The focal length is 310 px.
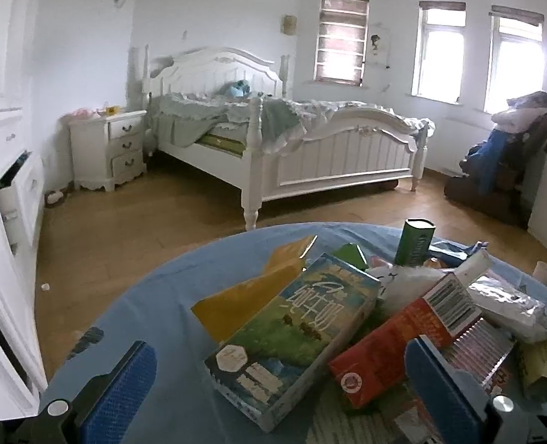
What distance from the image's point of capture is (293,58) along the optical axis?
12.411 feet

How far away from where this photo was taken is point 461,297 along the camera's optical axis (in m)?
0.142

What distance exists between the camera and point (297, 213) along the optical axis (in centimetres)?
199.6

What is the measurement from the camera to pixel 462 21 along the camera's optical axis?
2634mm

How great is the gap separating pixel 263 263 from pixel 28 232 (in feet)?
3.066

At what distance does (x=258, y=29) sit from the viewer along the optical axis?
3.329m

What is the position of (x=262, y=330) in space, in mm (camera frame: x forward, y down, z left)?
(172, 63, 6)

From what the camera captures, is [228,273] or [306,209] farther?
[306,209]

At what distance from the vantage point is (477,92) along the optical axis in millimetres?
2759

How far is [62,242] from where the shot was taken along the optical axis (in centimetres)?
147.8

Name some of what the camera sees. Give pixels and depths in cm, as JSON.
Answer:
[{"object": "green can", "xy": [413, 242], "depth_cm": 25.1}, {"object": "red carton", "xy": [393, 347], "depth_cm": 14.7}, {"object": "green-and-blue milk carton", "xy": [292, 337], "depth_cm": 16.7}, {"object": "white bed", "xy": [297, 147], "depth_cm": 169.7}]

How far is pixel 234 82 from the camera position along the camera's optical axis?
3.333 metres

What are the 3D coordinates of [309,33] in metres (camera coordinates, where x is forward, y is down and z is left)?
(3.631, -2.595, -0.470)

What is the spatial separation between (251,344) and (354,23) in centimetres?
453.3

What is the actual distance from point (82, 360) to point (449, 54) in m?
4.255

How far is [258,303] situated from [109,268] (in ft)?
4.387

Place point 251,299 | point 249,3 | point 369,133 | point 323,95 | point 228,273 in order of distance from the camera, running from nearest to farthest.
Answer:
point 251,299 → point 228,273 → point 369,133 → point 249,3 → point 323,95

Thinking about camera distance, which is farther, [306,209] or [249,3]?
[249,3]
